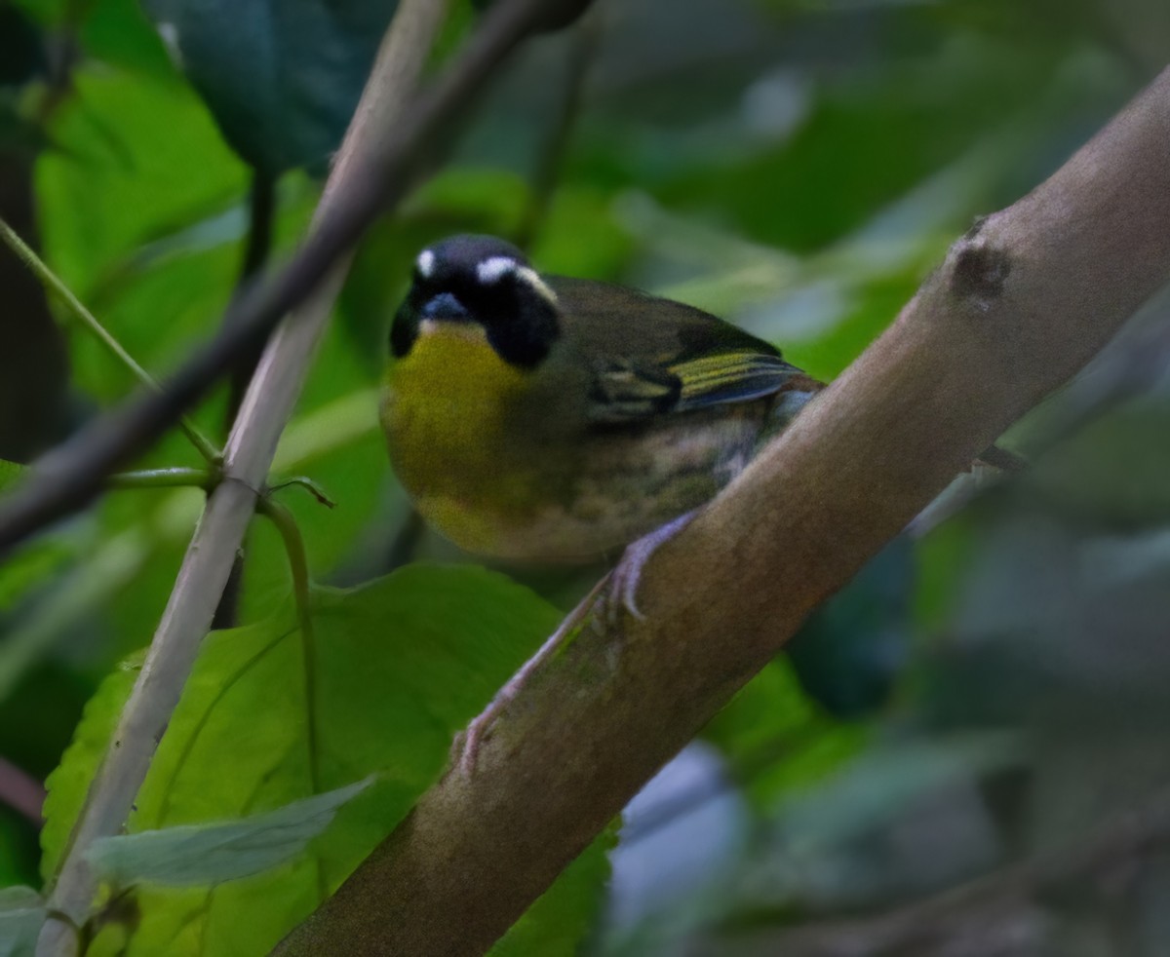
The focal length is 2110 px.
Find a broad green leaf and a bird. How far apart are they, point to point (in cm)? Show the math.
Broad green leaf: at (320, 747), depth ≈ 31.8 cm
Bird: at (567, 418), depth ≈ 38.4 cm
Gap across the image ≈ 6.3 cm
Depth gap = 38.4 − 31.8 = 6.6 cm
Distance = √(gap across the image² + depth gap²) = √(6.3² + 6.6²) = 9.1 cm
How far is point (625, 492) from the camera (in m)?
0.38
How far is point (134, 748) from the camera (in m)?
0.28
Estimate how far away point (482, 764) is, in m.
0.30
